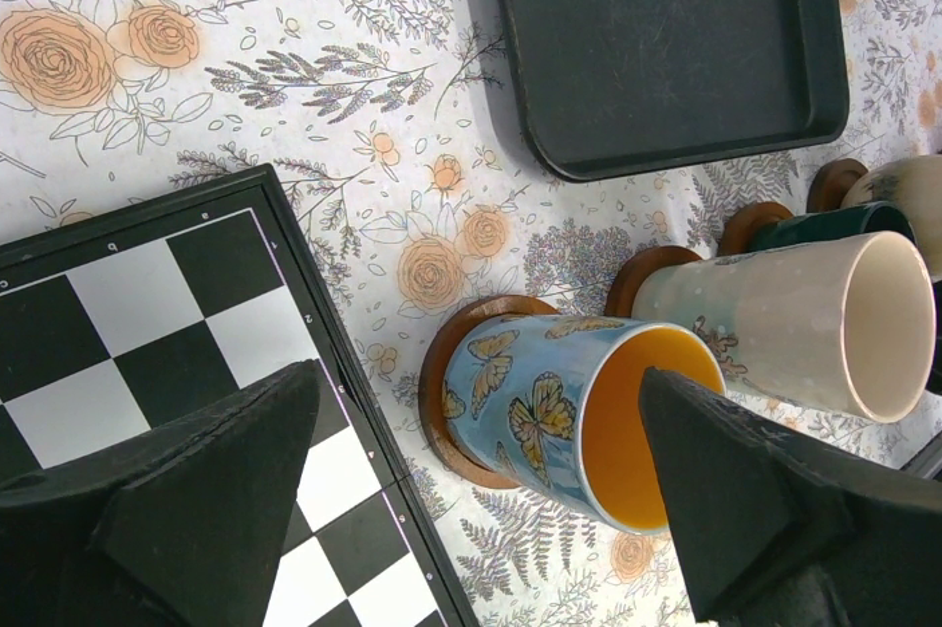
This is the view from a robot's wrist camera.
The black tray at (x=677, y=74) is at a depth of 407 mm.
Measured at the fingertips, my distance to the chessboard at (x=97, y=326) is 161 mm.
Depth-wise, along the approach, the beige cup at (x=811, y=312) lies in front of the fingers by 88 mm.
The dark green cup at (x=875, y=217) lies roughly 358 mm from the fingertips.
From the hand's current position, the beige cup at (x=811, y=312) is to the right.
